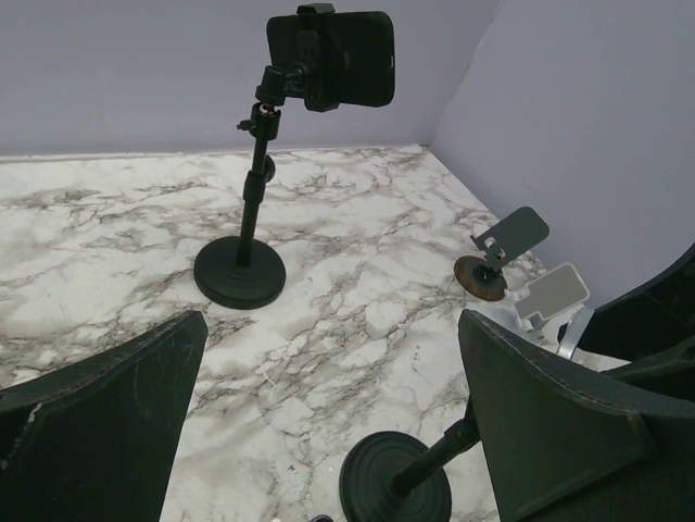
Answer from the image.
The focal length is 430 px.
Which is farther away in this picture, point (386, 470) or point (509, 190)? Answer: point (509, 190)
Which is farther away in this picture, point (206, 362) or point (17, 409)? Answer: point (206, 362)
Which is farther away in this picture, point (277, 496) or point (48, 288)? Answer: point (48, 288)
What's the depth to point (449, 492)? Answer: 41.8cm
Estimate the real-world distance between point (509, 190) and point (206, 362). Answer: 67.4cm
